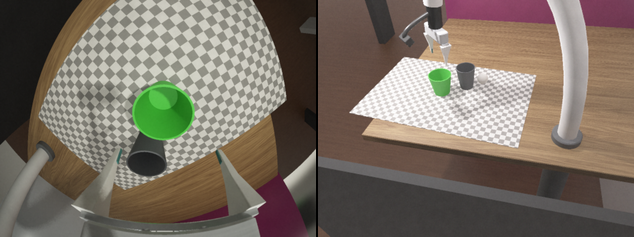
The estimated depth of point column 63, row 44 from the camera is 18.6 cm.
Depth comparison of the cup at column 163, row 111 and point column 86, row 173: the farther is point column 86, row 173.
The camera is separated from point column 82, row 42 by 18.7 cm.
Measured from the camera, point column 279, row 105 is 23.3 cm away.
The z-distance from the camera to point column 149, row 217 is 60.2 cm.
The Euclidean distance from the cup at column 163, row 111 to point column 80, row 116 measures 19.9 cm.
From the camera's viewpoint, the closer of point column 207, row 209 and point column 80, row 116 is point column 80, row 116.
